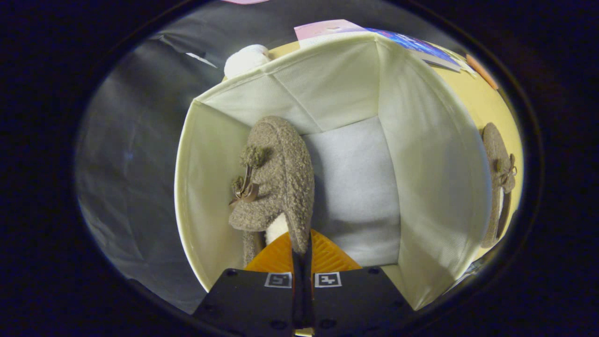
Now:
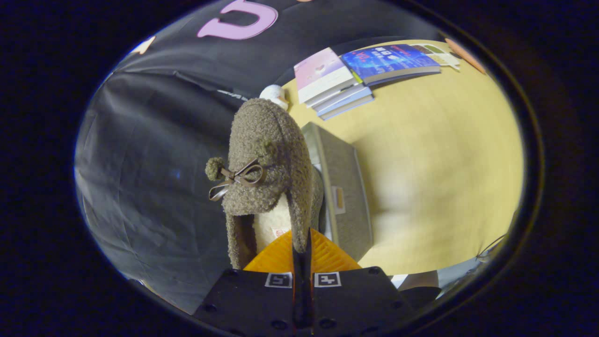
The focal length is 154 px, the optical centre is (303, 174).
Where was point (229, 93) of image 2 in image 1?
[198, 57]
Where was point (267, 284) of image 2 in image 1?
on the gripper
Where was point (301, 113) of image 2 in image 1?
hidden
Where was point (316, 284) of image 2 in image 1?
on the gripper
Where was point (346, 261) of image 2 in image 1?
on the gripper
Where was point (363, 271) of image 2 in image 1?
on the gripper
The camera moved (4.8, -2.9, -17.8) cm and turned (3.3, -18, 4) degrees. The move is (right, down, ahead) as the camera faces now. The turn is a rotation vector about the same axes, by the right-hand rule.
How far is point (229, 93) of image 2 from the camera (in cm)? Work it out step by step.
In image 1: (198, 57)
Lens distortion: too large to triangulate
Depth by eye ≈ 72.9 cm
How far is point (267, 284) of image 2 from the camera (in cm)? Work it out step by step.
In image 1: it moves with the camera, so can't triangulate
Depth by eye ≈ 5.5 cm
